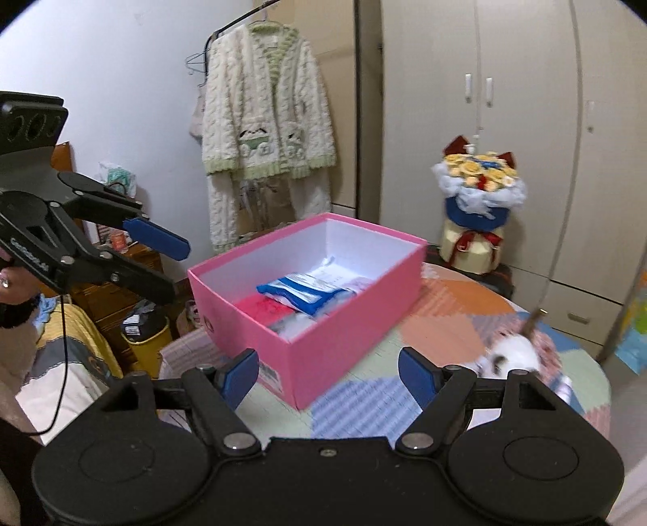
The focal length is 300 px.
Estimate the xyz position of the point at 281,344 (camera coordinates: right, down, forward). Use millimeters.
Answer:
(-41, 51, 265)

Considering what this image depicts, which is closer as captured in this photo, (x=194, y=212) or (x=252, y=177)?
(x=252, y=177)

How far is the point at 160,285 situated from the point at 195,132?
5.192 feet

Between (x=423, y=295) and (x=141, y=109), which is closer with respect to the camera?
(x=423, y=295)

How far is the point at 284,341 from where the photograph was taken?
26.0cm

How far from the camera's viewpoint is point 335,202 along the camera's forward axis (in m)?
1.423

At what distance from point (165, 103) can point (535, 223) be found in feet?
5.755

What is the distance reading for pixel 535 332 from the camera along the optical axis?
0.340 m

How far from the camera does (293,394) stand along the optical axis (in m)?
0.299

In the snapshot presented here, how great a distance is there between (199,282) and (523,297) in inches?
42.82

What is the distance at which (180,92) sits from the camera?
1221mm

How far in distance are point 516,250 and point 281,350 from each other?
97.7cm

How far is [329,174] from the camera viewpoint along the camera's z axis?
136.8 centimetres

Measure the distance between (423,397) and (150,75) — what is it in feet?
5.716

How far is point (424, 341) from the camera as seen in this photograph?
0.417 m

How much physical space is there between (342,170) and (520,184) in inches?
32.85

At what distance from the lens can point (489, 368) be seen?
30.5cm

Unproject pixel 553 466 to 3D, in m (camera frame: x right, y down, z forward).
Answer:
(0.044, 0.035, 0.038)

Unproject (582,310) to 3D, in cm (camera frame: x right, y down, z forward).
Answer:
(94.8, 8.7, 82.2)

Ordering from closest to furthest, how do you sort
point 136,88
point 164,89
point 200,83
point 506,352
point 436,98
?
point 506,352 → point 436,98 → point 136,88 → point 164,89 → point 200,83

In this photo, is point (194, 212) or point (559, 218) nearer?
point (559, 218)

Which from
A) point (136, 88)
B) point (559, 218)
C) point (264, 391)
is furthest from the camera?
point (136, 88)

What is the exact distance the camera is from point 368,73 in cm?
107.6
